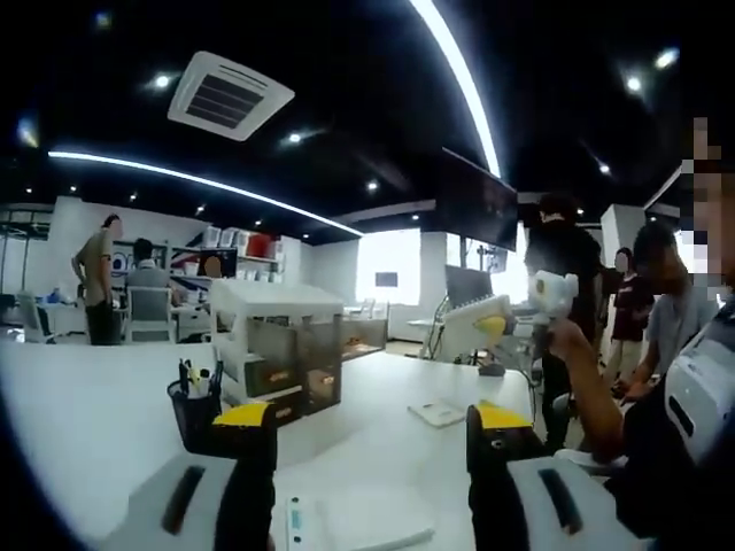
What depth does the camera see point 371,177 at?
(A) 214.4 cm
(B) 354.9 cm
(B) 354.9 cm
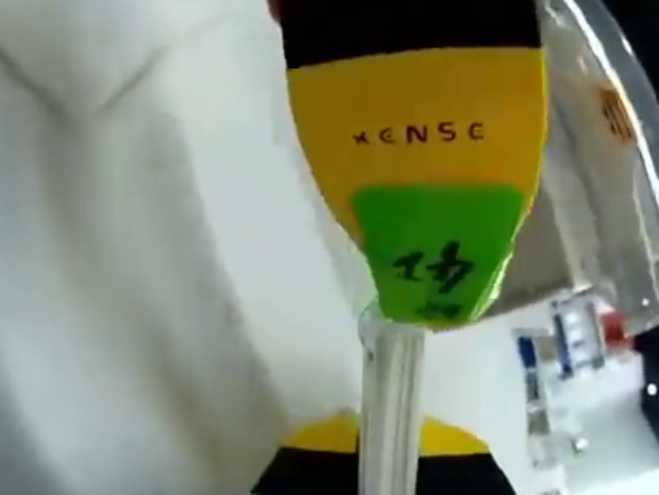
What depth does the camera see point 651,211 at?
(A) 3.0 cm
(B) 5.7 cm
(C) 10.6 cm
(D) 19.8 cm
(C) 10.6 cm
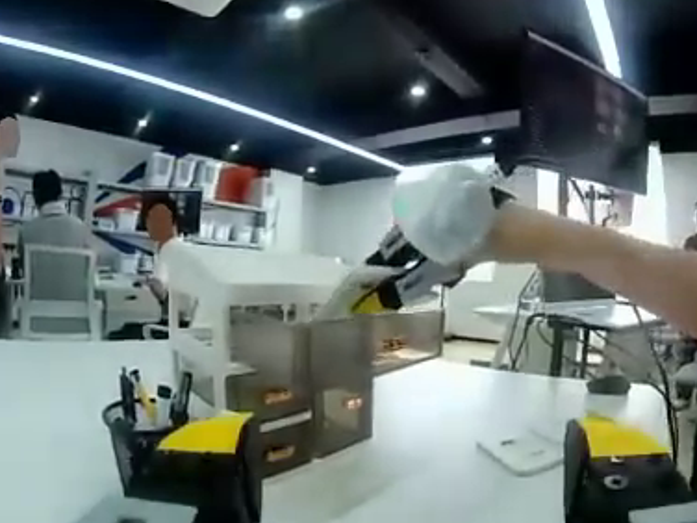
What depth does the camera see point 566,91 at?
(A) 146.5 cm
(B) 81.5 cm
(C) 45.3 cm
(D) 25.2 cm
(B) 81.5 cm
